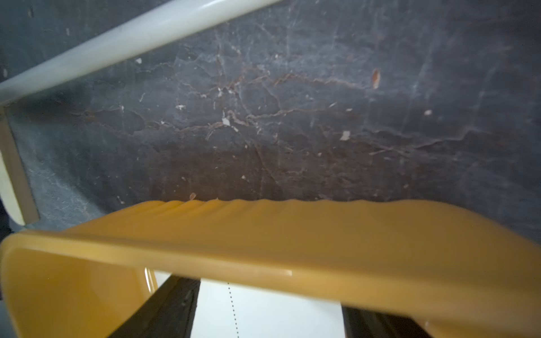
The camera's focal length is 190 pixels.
| distance, fingertips to the white rod at pixel 179,18 (inches) | 4.6 |
